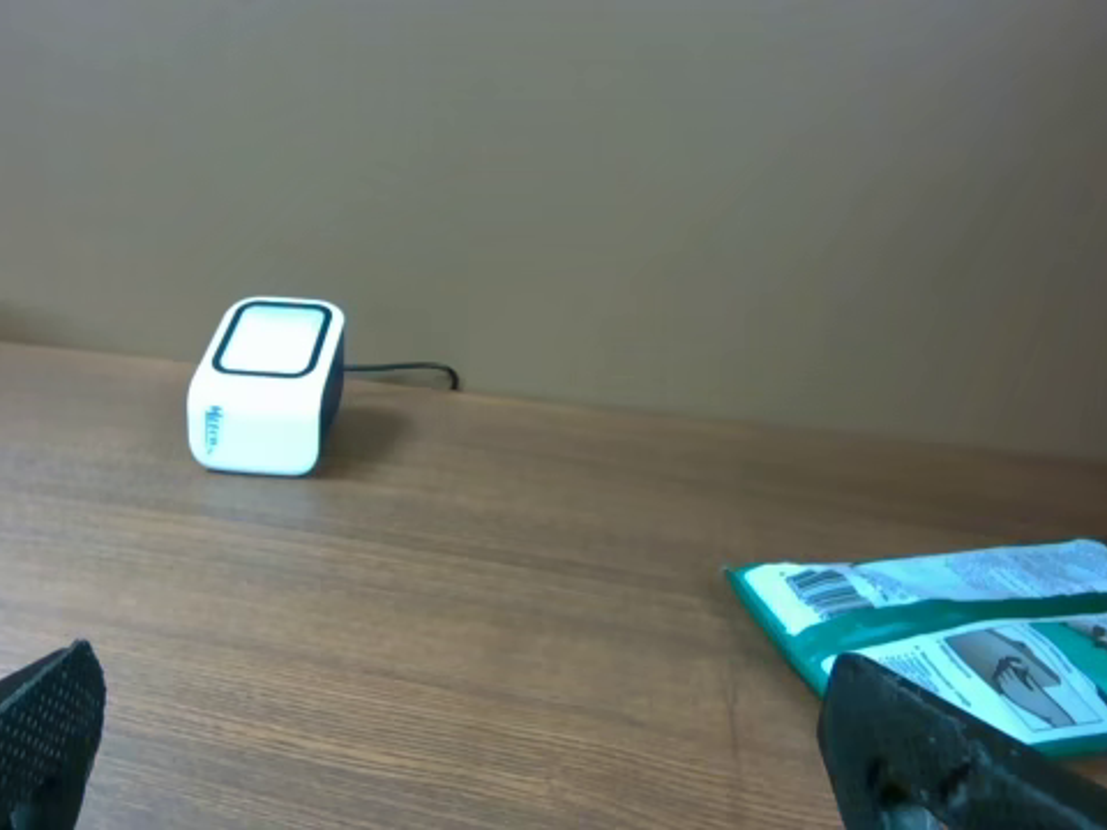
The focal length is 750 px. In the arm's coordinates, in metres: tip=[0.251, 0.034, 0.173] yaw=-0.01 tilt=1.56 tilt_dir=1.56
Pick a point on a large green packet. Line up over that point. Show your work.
Large green packet: at (976, 609)
Going straight down, the gripper lands: below the image
Offset right in the image ≈ 0.270 m
Offset up in the image ≈ 0.229 m
Image right, in the arm's axes = (cos(yaw), sin(yaw)) = (cos(-0.01), sin(-0.01)) = (1.000, -0.010)
Image up, in the arm's axes = (-sin(yaw), cos(yaw)) = (0.010, 1.000)
Move = offset right × image right + offset up × image up = 0.270 × (1.000, -0.010) + 0.229 × (0.010, 1.000) = (0.272, 0.226) m
New position = tip + move = (0.251, 0.034) + (0.272, 0.226) = (0.523, 0.260) m
Length of the move = √(0.272² + 0.226²) = 0.354 m
Lined up before the move (within 0.02 m)? 0.354 ≥ 0.02, so no
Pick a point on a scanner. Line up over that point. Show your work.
Scanner: at (266, 383)
Going straight down, the gripper lands: below the image
Offset right in the image ≈ -0.124 m
Offset up in the image ≈ 0.382 m
Image right, in the arm's axes = (cos(yaw), sin(yaw)) = (cos(-0.01), sin(-0.01)) = (1.000, -0.010)
Image up, in the arm's axes = (-sin(yaw), cos(yaw)) = (0.010, 1.000)
Move = offset right × image right + offset up × image up = -0.124 × (1.000, -0.010) + 0.382 × (0.010, 1.000) = (-0.120, 0.383) m
New position = tip + move = (0.251, 0.034) + (-0.120, 0.383) = (0.131, 0.417) m
Length of the move = √((-0.120)² + 0.383²) = 0.401 m
Lined up before the move (within 0.02 m)? 0.401 ≥ 0.02, so no
